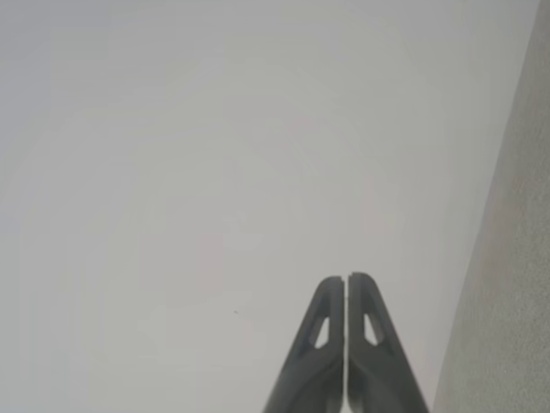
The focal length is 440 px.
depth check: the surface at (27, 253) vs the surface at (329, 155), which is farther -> surface at (27, 253)
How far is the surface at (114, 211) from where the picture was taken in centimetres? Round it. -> 63
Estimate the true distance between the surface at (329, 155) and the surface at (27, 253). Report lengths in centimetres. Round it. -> 45
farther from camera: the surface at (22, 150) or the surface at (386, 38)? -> surface at (22, 150)
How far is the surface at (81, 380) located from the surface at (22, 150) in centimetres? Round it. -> 40
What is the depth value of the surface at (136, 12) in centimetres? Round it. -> 52
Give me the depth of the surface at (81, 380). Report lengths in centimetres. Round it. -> 78
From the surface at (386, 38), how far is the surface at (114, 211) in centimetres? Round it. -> 42
